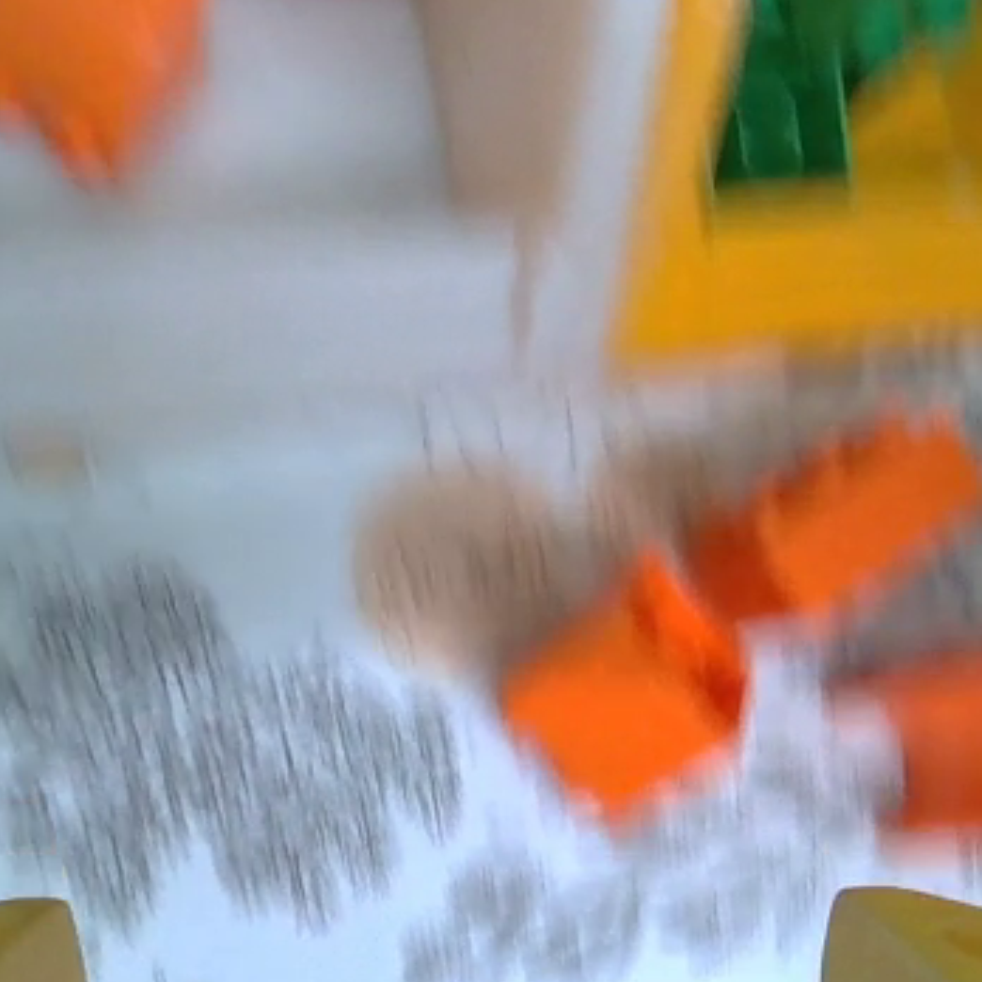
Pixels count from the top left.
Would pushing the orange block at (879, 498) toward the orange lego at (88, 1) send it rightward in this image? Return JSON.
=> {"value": "no"}
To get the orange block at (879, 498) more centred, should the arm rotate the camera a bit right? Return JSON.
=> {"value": "yes"}
